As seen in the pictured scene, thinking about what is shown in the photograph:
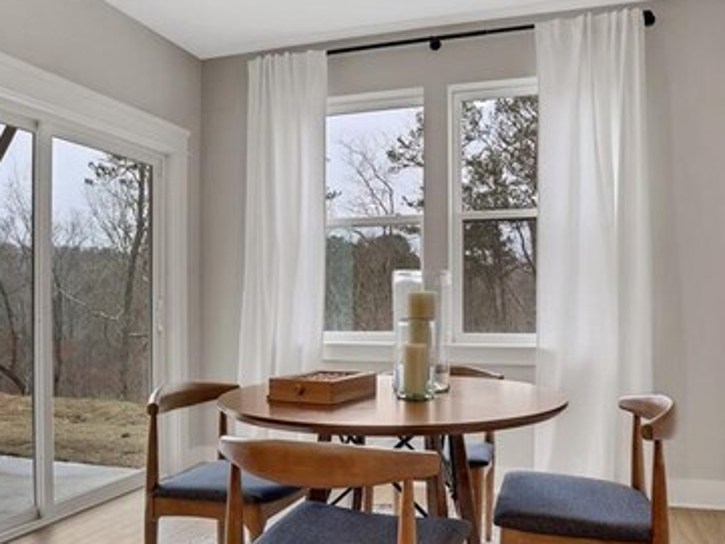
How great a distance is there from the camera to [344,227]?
4154 millimetres

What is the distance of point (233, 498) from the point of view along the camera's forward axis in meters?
1.56

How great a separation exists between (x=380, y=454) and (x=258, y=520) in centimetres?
87

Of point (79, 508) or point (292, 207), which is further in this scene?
point (292, 207)

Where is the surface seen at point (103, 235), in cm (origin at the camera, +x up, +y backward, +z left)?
(19, -367, 138)

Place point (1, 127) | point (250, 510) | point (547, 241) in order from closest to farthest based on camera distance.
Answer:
point (250, 510) < point (1, 127) < point (547, 241)

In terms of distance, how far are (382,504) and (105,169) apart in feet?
7.49

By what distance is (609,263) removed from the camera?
137 inches

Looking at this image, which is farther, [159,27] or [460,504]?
[159,27]

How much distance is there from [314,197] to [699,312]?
210 cm

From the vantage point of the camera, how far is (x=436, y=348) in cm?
223

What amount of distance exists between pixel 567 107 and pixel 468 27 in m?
0.75

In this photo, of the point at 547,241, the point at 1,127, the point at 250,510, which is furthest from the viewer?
the point at 547,241

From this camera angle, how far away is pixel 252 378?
397cm

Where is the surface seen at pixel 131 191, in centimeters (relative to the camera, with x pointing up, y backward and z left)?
(45, -391, 130)

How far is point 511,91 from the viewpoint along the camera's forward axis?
387 centimetres

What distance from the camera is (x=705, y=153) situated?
352 centimetres

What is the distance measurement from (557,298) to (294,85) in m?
1.90

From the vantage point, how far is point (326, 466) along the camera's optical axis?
1416 millimetres

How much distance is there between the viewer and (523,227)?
3843 millimetres

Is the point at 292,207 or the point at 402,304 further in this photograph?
the point at 292,207

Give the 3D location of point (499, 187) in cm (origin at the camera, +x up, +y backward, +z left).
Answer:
(46, -388, -75)

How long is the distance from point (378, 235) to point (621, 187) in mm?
1340
